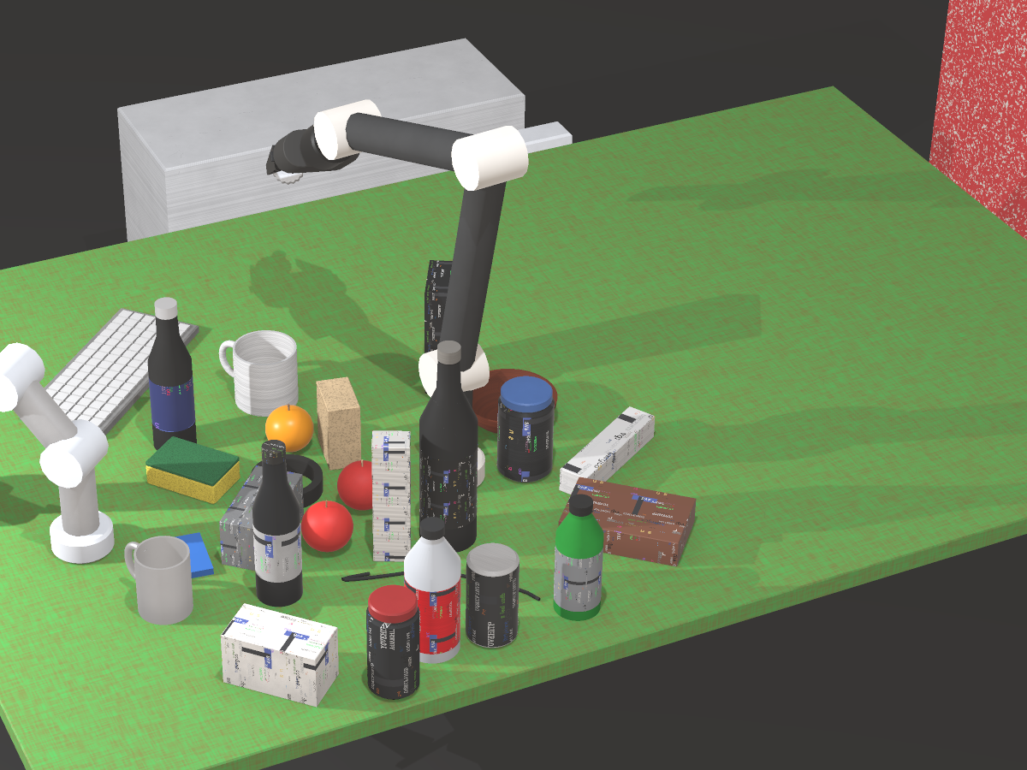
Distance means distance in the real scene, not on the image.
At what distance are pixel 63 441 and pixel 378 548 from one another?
0.43 metres

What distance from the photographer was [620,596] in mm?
3308

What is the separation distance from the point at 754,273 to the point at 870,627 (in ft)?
2.92

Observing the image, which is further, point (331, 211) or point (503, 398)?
point (331, 211)

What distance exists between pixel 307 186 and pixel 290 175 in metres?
1.09

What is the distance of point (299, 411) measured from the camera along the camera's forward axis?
11.611 feet

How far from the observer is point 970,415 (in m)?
3.67

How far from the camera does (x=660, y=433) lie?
361.5cm

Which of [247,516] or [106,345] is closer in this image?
[247,516]

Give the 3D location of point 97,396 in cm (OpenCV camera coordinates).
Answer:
(-59.2, 1.6, 363.9)

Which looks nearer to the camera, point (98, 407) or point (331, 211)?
point (98, 407)

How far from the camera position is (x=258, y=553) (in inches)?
127.73

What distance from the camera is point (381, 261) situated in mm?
3988

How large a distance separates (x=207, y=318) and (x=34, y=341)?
0.26m

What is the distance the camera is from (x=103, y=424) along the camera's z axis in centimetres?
358.3

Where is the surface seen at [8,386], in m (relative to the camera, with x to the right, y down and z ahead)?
(-0.637, 0.002, 3.223)

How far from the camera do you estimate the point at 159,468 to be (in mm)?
3466
